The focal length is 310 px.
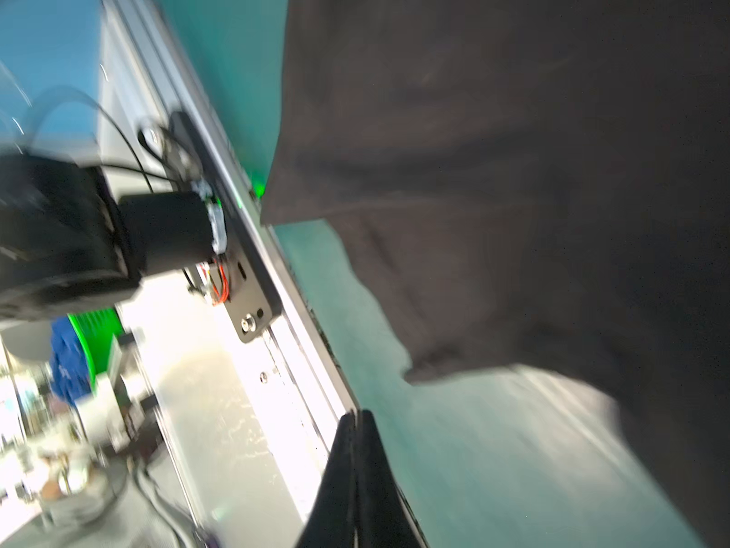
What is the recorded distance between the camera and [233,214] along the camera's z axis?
0.234 m

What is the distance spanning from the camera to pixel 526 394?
132 millimetres

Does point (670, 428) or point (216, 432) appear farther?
point (216, 432)

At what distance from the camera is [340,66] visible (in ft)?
0.460

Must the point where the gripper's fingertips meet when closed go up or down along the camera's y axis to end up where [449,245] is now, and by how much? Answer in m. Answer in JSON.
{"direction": "up", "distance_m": 0.058}

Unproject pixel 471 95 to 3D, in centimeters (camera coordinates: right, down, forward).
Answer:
(3.8, -6.1, 11.2)

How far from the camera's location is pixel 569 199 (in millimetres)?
103

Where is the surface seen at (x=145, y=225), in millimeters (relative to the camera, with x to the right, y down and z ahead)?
(-150, -31, 200)

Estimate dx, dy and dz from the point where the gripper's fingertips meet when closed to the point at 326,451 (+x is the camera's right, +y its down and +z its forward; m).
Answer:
(-0.023, 0.078, 0.138)

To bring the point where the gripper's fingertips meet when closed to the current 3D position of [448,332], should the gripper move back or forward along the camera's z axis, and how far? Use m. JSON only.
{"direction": "forward", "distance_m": 0.049}

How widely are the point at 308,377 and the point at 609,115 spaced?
0.211 m

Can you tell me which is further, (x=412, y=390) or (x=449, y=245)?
(x=412, y=390)

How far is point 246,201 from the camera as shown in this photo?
0.228 meters

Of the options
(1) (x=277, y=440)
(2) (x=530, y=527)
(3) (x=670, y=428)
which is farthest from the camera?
(1) (x=277, y=440)

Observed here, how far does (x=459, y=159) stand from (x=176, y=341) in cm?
43.1

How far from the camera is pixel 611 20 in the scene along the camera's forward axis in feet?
0.285

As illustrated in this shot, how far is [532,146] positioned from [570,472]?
0.389 feet

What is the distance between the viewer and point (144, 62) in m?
0.288

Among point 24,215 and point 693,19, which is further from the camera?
point 24,215

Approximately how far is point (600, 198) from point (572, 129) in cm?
2.2

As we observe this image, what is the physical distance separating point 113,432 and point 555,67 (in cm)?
104.4

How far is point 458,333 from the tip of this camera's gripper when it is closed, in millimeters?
70

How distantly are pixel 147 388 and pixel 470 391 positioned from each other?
649 millimetres

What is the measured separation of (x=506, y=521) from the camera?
6.02 inches

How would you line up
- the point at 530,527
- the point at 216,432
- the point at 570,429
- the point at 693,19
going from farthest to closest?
the point at 216,432 → the point at 530,527 → the point at 570,429 → the point at 693,19

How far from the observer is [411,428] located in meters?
0.177

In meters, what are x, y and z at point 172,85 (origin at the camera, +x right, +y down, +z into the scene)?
(-0.174, -0.159, 0.261)
